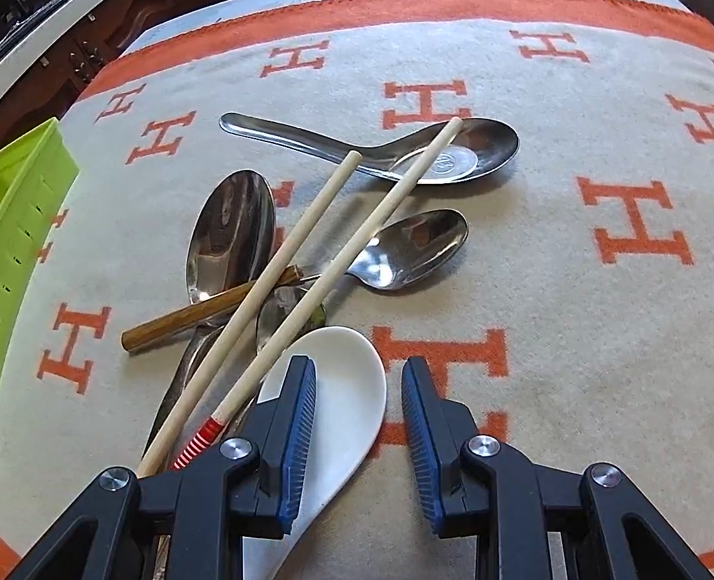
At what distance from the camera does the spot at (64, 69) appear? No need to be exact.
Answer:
The camera sees the spot at (64, 69) at a depth of 42 centimeters.
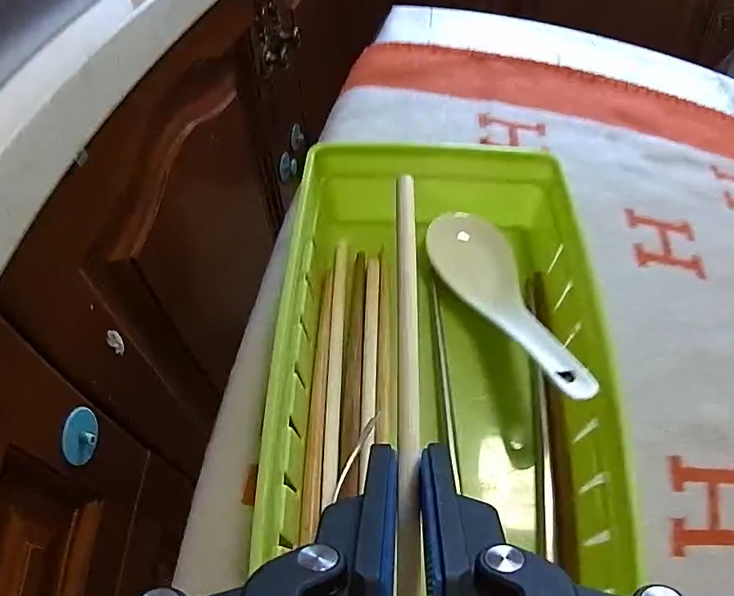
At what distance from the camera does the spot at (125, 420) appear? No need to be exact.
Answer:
The camera sees the spot at (125, 420) at a depth of 32 centimeters.
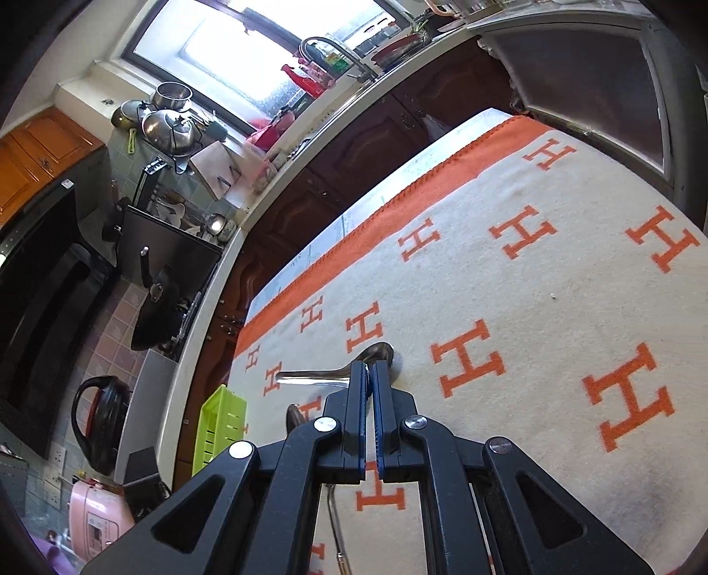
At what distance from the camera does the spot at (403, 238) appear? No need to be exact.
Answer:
The camera sees the spot at (403, 238) at a depth of 30 centimeters.
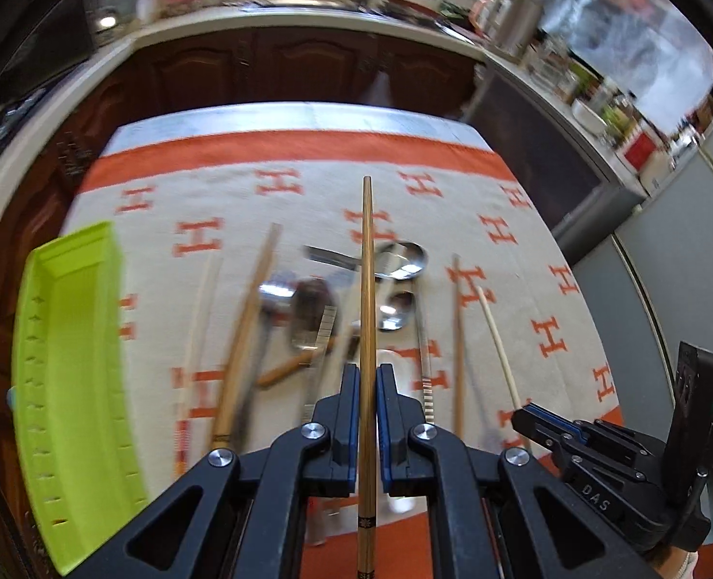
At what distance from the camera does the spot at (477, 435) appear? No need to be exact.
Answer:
The camera sees the spot at (477, 435) at a depth of 21 centimeters.
